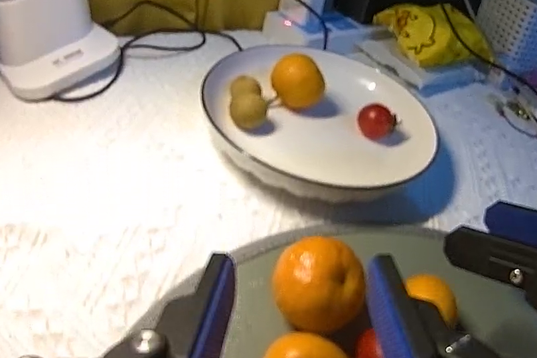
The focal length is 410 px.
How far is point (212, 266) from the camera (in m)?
0.111
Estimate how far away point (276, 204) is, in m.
0.249
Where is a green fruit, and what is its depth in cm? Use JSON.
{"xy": [247, 109], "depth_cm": 27.8}
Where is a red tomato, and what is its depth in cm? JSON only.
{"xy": [368, 352], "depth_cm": 16.0}
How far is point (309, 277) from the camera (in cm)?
16.6
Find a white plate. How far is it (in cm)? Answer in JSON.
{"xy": [313, 154], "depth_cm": 28.5}
